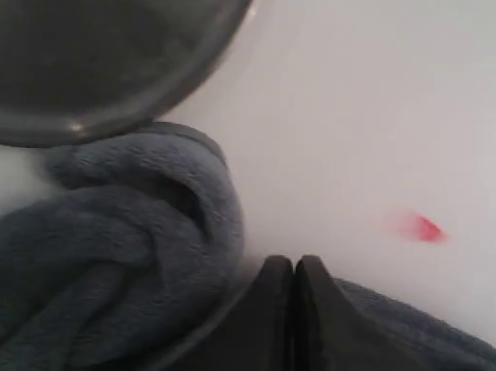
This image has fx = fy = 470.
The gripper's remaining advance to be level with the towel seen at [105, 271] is 0.089 metres.
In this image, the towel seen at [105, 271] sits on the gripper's left.
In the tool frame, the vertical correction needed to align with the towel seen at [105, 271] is 0.040 metres down.
